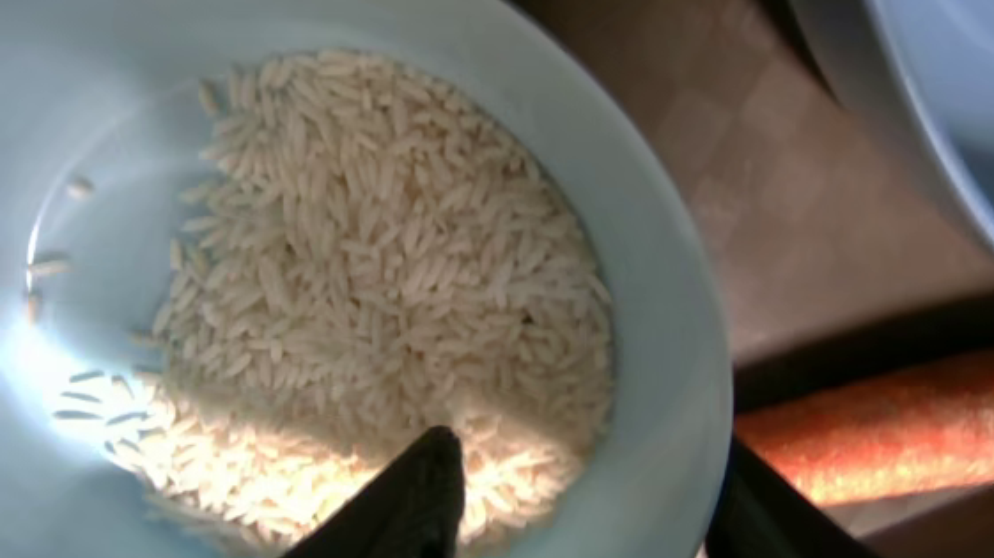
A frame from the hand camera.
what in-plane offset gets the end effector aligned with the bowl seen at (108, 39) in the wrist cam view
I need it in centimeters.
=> left by 6.7 and up by 6.3
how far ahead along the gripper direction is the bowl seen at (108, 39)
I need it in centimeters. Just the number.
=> 1.8
